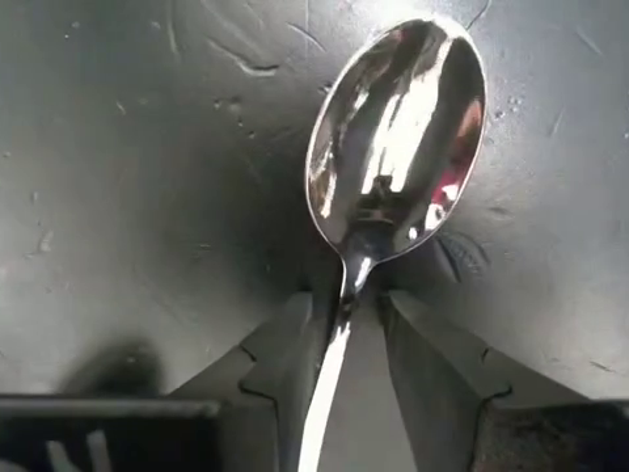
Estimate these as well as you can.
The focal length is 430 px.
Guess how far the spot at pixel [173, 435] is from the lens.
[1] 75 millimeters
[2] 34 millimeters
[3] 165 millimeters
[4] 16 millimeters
2
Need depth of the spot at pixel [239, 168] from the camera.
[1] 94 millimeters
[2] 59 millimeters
1
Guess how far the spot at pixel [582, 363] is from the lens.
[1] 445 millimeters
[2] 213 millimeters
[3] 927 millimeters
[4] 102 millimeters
4
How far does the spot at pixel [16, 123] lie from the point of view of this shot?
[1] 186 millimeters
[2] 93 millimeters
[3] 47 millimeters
2
